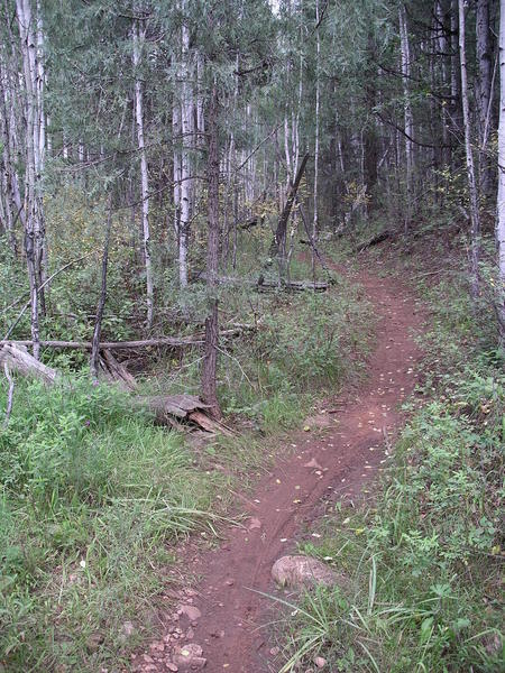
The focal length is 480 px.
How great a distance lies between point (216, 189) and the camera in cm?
560

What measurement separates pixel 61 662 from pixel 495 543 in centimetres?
292

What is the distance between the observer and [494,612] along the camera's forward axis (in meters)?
2.85

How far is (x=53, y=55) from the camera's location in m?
7.80

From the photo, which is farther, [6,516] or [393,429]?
[393,429]

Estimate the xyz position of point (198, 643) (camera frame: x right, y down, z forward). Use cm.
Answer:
(-36, 202, 315)

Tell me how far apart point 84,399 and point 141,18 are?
437cm

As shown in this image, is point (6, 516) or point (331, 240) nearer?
point (6, 516)

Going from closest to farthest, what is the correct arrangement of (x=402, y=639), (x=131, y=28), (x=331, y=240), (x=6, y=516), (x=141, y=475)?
(x=402, y=639) < (x=6, y=516) < (x=141, y=475) < (x=131, y=28) < (x=331, y=240)

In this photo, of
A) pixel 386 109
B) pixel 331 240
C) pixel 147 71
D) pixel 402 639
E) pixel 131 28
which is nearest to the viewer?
pixel 402 639

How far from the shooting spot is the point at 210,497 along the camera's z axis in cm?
460

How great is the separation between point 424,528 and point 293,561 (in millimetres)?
1048

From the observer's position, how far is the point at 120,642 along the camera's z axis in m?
3.02

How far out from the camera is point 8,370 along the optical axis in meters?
6.10

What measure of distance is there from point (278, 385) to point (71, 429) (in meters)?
3.41

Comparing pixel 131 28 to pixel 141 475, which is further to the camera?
pixel 131 28

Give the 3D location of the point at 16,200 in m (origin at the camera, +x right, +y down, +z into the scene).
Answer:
(-5.61, -3.24, 11.35)

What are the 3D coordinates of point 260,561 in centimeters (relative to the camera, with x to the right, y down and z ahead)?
(7, 184, 392)

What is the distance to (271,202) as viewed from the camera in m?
14.4

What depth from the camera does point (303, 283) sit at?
1170 centimetres

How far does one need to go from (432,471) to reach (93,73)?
6.60 m

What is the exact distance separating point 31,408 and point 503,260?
6474mm

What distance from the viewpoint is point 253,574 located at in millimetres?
3764
